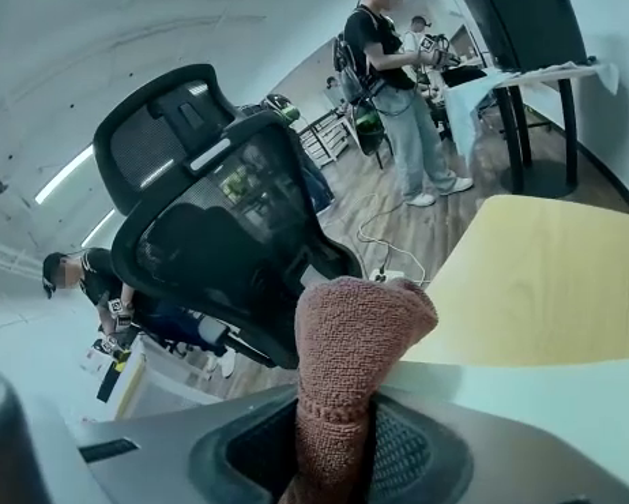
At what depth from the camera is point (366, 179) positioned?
8.781 feet

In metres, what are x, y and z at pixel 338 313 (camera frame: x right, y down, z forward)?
(0.009, 0.024, 0.077)

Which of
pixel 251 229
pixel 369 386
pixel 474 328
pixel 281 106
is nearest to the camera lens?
pixel 369 386

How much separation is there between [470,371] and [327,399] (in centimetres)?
7.3

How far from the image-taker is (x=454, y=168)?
1626mm

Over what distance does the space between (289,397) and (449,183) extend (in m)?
1.758

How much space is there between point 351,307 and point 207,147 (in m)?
0.402

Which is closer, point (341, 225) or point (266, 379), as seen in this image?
point (266, 379)

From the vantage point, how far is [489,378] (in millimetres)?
65

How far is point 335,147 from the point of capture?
16.518 ft

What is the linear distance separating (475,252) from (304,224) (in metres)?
0.504

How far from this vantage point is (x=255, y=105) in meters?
2.067

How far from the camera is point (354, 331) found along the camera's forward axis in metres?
0.073

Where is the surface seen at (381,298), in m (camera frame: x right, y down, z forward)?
(0.027, 0.019, 0.079)

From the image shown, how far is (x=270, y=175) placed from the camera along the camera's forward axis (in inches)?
20.22

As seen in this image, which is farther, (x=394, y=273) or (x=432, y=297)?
(x=394, y=273)

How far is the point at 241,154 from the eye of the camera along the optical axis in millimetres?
431

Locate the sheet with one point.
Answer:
(557,414)

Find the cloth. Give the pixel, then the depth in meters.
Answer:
(351, 346), 0.070 meters
